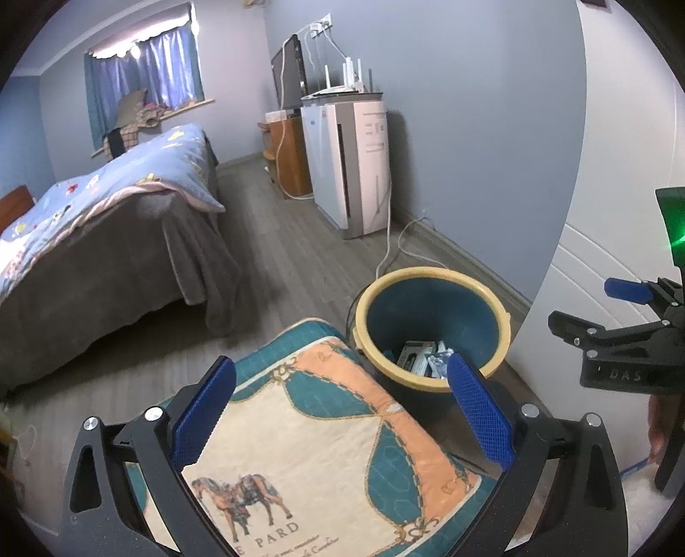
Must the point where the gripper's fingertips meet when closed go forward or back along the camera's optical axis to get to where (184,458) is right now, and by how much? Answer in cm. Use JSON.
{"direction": "back", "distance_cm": 7.4}

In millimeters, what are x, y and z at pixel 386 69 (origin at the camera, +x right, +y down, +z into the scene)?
(171, -839, 778)

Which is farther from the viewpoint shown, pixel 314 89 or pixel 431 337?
pixel 314 89

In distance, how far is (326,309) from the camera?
81.2cm

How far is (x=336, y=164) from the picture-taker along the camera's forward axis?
90.4 centimetres

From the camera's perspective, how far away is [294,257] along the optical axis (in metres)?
1.051

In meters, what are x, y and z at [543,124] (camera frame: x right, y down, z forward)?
(0.459, -0.363, 0.385)

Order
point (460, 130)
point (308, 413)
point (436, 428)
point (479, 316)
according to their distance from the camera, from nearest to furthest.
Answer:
point (308, 413), point (479, 316), point (436, 428), point (460, 130)

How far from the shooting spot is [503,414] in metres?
0.064

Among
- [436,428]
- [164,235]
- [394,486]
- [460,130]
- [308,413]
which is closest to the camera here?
[394,486]

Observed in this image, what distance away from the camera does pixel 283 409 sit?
1.104 ft

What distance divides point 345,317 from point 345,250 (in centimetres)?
36.2

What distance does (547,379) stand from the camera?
0.443m

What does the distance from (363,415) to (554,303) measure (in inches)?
16.71

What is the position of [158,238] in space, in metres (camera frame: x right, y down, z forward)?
(-0.485, -0.118, 0.562)

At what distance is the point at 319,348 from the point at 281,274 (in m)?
0.606

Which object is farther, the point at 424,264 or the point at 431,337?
the point at 424,264

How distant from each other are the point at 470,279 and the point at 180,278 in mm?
692

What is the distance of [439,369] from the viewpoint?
1.580 ft

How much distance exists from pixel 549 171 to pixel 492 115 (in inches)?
8.33

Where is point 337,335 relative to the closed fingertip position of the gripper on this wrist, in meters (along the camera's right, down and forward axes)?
(-0.010, 0.058, 0.329)

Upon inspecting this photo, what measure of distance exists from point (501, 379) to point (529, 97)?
699 millimetres

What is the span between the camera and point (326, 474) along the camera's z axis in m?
0.262

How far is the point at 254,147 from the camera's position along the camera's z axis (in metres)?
2.707

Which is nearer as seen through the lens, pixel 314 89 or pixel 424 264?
pixel 424 264

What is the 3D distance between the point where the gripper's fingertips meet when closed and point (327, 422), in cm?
23.9

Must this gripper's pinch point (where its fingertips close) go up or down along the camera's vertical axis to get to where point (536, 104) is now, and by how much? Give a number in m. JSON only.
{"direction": "up", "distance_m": 0.444}
